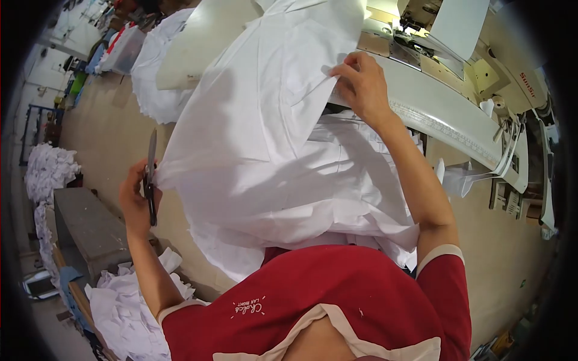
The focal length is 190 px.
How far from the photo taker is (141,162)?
197mm

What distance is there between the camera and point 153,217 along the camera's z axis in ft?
0.722

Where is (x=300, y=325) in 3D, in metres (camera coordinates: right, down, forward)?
(0.021, 0.156, 0.164)

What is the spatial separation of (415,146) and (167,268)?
1.332 metres

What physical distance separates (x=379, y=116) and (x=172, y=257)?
4.364 feet

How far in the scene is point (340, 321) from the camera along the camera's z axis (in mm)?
156

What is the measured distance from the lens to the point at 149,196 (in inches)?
8.22

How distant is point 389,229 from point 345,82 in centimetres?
24.0

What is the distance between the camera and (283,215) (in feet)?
0.985

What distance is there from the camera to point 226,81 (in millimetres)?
254

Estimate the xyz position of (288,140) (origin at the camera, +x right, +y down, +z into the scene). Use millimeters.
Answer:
(11, -74, 301)

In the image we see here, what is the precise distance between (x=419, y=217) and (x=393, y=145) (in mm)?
130

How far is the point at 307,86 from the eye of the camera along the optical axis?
28.9 cm

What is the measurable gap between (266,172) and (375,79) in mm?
290

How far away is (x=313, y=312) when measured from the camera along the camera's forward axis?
0.579 feet

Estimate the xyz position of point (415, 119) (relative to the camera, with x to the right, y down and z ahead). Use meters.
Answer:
(0.250, -0.124, 0.266)

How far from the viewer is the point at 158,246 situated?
1.165 metres

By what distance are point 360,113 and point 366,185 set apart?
134mm
